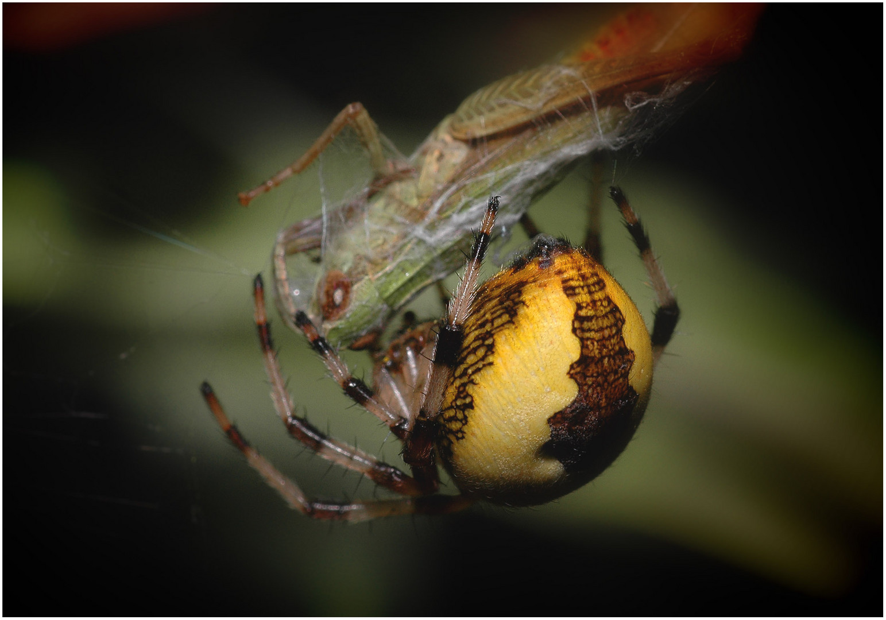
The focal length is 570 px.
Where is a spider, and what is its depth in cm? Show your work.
Position in the image: (492, 383)
Opposite edges: (261, 475), (676, 312)
Size in pixels = √((676 − 261)² + (475 − 312)²) = 446 px
Physical size ≈ 2.1 cm
Distance from the camera = focal length × physical size / size in pixels = 570 × 2.1 / 446 = 2.7 cm
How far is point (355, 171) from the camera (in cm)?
3.4
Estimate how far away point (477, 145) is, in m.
0.031
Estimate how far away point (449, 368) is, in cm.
2.8
